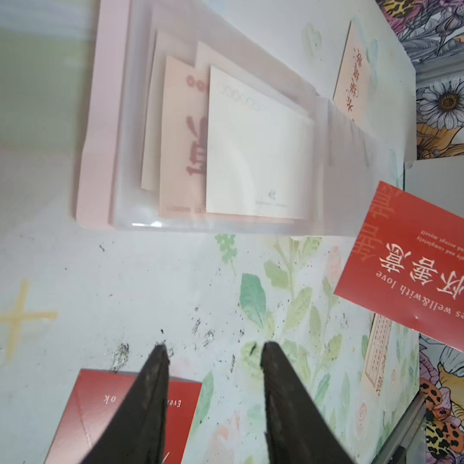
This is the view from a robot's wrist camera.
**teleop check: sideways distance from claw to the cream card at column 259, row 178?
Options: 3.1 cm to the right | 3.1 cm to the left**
3.1 cm to the right

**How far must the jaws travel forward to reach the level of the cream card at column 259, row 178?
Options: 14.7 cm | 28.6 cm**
14.7 cm

